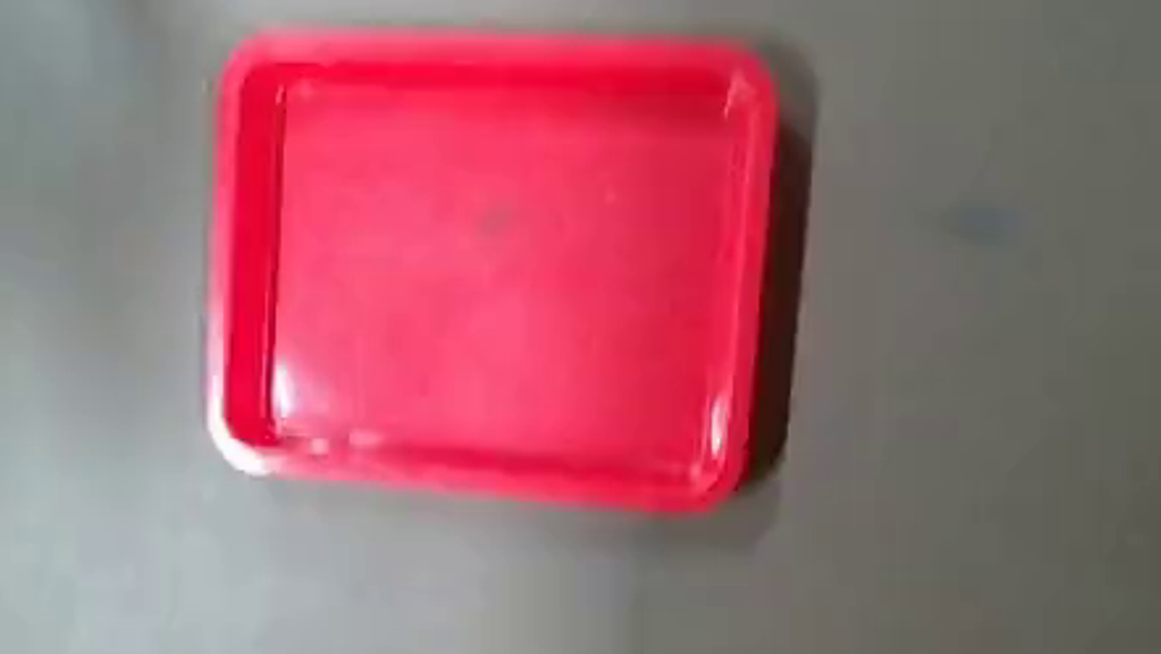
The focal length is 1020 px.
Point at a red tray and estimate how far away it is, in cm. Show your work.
Pixel: (489, 242)
Opposite edges: (216, 248), (759, 280)
Size in pixels = sqrt((759 - 216)^2 + (280 - 248)^2) = 544 px
Actual size ≈ 32.8 cm
Depth = focal length * actual size / size in pixels = 1020 * 32.8 / 544 = 61.5 cm
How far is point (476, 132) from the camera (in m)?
0.617
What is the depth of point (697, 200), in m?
0.599
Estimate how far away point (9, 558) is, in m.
0.699
